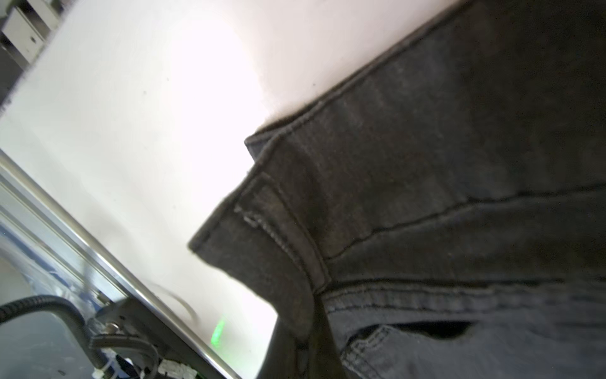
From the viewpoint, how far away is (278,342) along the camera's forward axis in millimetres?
66

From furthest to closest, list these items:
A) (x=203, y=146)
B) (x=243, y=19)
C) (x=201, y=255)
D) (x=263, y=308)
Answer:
1. (x=263, y=308)
2. (x=203, y=146)
3. (x=243, y=19)
4. (x=201, y=255)

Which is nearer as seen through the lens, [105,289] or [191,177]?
[191,177]

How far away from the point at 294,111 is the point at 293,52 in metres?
0.022

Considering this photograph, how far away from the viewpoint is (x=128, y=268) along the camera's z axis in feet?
0.571

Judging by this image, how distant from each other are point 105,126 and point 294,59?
0.112m

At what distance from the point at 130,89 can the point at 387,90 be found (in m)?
0.123

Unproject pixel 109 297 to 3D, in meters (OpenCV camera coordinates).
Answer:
(-0.174, 0.092, 0.191)

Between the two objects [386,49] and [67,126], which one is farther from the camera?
[67,126]

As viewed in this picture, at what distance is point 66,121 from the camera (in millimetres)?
121

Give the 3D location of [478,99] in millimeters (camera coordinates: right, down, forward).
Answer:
(61, -29, 73)

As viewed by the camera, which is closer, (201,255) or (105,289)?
(201,255)

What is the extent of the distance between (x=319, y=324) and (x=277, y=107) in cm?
8.6

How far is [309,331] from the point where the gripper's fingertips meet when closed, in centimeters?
2.6

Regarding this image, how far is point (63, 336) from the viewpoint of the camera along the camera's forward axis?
192 millimetres

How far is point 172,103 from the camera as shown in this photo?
106mm

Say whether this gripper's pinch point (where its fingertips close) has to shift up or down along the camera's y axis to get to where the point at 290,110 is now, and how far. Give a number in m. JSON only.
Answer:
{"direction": "up", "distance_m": 0.085}

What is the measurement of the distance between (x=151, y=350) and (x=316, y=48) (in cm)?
26.4

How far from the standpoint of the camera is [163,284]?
17.5cm

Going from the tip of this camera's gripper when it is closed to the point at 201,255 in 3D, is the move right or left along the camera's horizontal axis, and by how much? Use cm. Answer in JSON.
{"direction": "left", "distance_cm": 3.0}

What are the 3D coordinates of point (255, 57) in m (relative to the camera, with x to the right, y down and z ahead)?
(-0.020, -0.053, 0.091)

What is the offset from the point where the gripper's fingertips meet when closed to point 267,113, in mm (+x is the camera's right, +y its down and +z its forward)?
(-16, -84, 7)

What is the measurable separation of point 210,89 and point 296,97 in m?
0.042

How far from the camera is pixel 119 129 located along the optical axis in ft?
0.386

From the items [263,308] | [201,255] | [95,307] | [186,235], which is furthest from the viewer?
[95,307]

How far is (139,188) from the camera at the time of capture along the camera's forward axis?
0.134m

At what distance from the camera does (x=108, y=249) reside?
16.7cm
